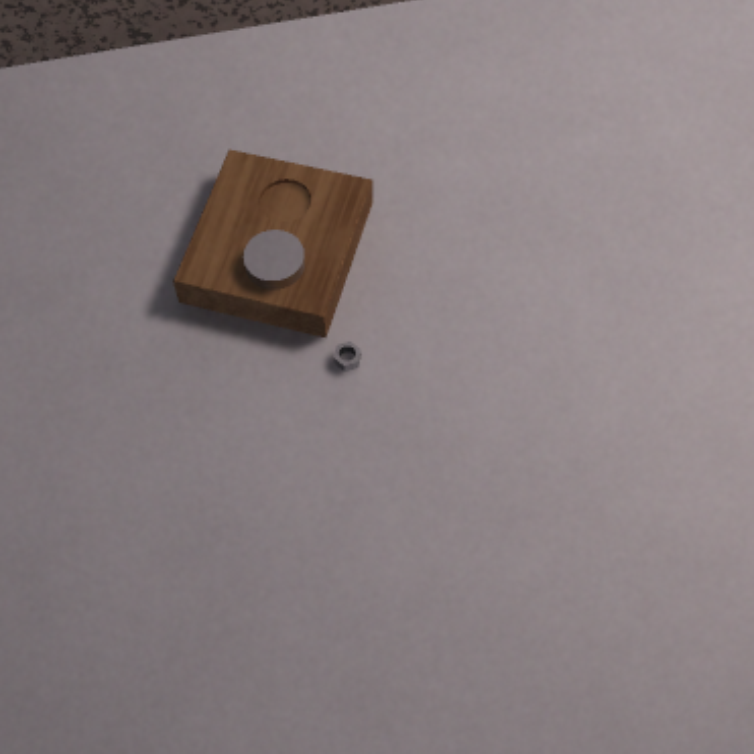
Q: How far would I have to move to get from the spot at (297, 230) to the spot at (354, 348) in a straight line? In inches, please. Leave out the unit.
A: 3
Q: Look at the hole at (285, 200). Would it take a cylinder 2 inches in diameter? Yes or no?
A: no
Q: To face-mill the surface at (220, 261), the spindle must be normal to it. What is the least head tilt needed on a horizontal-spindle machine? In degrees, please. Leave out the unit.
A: 90
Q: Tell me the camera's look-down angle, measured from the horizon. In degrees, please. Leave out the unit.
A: 62
